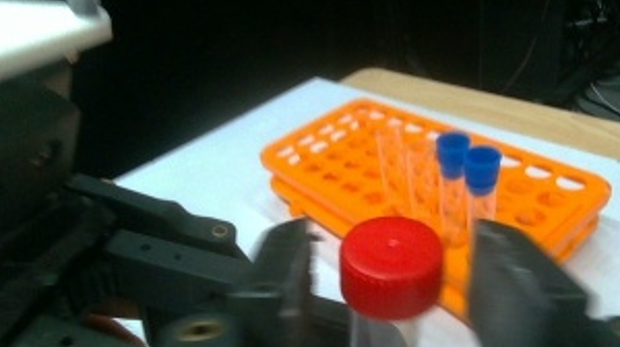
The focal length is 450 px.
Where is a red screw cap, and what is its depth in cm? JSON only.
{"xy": [391, 255], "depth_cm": 8.3}
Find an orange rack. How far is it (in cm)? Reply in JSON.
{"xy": [321, 162], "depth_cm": 35.2}
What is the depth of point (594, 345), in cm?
6.4
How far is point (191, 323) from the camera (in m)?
0.072
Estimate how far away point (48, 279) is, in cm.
11.4
